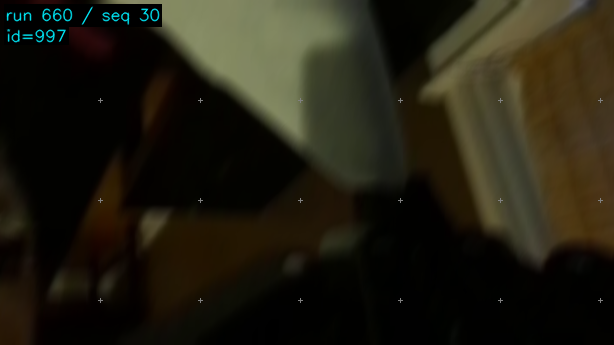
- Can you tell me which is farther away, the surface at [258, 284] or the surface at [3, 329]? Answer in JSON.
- {"answer": "surface at [3, 329]"}
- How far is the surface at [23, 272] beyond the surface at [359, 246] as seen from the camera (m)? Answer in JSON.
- {"answer_m": 0.544}
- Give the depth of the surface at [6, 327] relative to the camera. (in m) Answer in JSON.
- {"answer_m": 0.648}
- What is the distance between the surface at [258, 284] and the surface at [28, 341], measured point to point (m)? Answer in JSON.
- {"answer_m": 0.624}
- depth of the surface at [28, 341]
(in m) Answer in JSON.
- {"answer_m": 0.653}
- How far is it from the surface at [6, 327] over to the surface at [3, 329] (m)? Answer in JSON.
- {"answer_m": 0.003}
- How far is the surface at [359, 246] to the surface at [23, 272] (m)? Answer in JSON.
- {"answer_m": 0.635}
